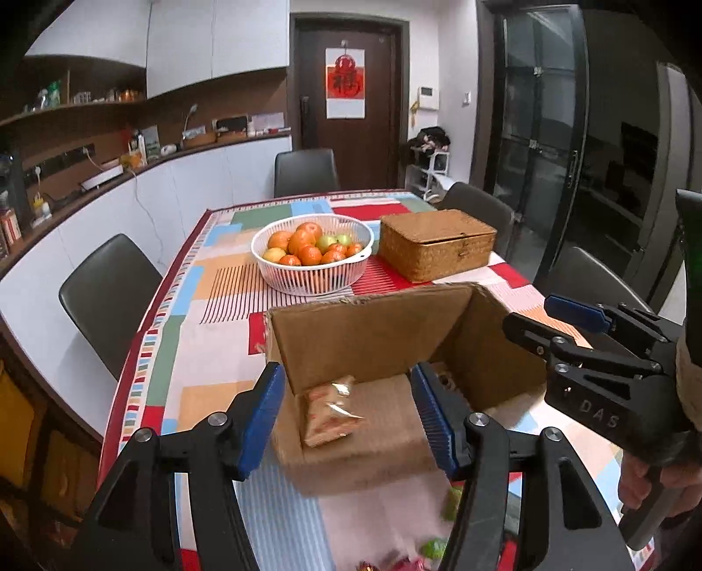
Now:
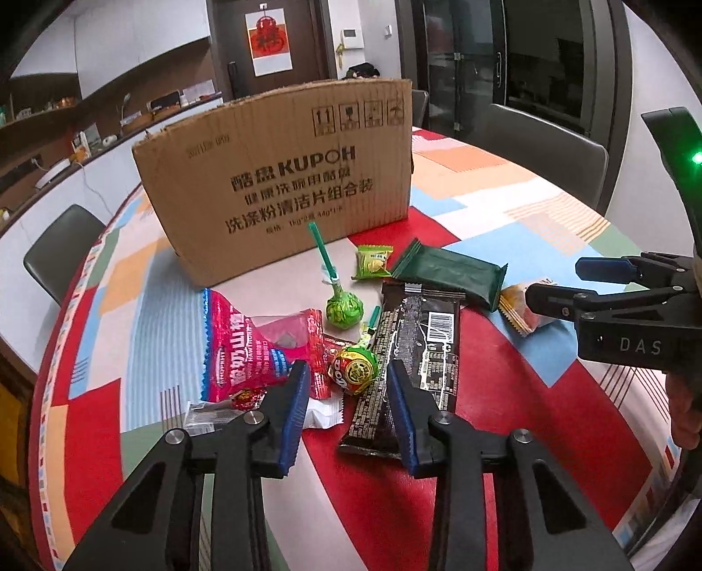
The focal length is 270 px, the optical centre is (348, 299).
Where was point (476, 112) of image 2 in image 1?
[543, 205]
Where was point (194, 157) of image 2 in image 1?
[354, 469]
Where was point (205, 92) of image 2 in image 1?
[275, 124]
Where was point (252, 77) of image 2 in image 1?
[323, 118]
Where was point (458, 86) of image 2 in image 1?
[528, 175]
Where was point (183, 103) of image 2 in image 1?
[250, 132]
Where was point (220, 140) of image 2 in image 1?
[386, 460]
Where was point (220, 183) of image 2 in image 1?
[368, 474]
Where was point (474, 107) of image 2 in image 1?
[541, 201]
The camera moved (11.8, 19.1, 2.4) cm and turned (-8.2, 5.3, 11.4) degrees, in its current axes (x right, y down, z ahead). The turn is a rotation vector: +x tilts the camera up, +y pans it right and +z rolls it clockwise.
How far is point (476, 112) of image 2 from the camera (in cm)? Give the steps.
Same point in image 1: (543, 205)
Lens distortion: too large to triangulate
Depth by eye ≈ 120.6 cm
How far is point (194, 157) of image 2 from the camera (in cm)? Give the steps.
Same point in image 1: (354, 469)
Lens distortion: too large to triangulate
Depth by eye ≈ 14.9 cm
